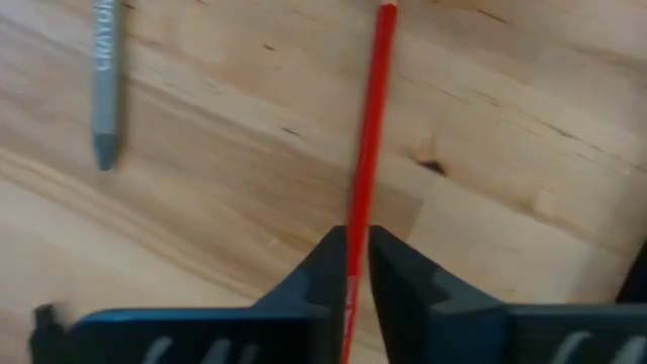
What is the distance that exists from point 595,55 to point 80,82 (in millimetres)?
206

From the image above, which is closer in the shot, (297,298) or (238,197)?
(297,298)

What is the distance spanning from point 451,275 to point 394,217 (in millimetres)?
62

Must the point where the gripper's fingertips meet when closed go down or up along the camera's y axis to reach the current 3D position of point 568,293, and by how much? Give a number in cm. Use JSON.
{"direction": "down", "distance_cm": 2.8}

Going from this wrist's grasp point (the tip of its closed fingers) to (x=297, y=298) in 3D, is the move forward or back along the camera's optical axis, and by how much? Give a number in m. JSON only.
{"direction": "back", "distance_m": 0.048}

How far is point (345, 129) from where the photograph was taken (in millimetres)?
130

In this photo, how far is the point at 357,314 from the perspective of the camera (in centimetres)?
13.3

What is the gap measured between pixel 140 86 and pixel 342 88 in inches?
3.17

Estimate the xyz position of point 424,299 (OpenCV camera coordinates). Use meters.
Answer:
(0.018, 0.022, 0.061)

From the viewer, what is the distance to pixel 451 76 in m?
0.13

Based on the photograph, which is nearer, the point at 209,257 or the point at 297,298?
the point at 297,298

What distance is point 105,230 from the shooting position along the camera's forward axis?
5.22 inches

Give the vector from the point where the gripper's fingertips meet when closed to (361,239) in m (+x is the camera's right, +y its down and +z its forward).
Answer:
(0.002, 0.004, 0.022)

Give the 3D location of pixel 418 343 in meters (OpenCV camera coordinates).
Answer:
(0.017, 0.031, 0.064)

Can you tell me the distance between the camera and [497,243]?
0.13m

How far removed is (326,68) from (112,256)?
116 mm

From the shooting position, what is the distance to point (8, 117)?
130 millimetres

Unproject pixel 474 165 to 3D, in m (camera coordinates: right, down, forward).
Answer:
(0.058, -0.007, 0.131)

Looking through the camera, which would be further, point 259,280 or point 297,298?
point 259,280

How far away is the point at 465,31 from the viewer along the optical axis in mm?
128

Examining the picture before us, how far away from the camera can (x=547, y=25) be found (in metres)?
0.13

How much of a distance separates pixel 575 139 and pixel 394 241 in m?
0.10

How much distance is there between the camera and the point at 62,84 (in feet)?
0.42

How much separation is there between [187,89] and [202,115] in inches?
0.47

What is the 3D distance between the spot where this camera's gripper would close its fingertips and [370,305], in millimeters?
41
